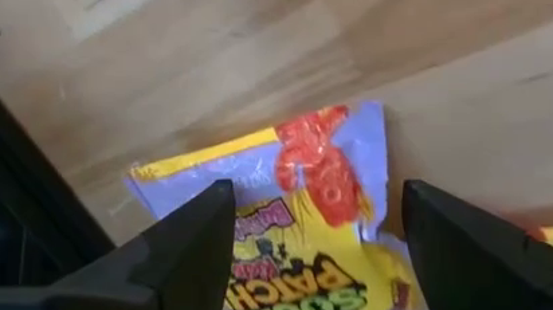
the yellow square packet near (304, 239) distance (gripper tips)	11 millimetres
